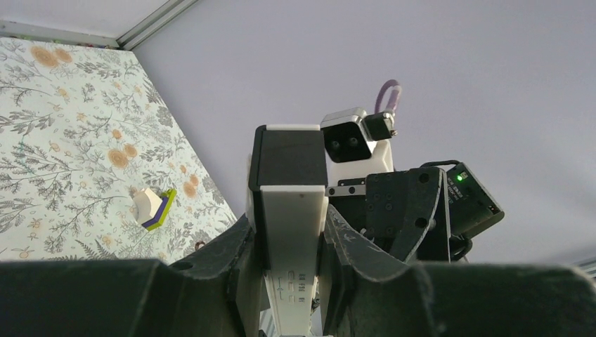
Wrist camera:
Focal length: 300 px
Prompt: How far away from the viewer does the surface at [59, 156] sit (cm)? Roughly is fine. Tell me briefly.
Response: About 46 cm from the camera.

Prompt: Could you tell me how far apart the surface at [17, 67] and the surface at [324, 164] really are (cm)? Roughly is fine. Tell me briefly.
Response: 60 cm

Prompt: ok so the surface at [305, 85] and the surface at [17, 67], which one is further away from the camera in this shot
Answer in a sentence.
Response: I think the surface at [305, 85].

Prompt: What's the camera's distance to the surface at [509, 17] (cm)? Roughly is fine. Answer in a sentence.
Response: It's about 62 cm away.

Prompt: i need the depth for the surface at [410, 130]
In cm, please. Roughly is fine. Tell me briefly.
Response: Looks like 72 cm.

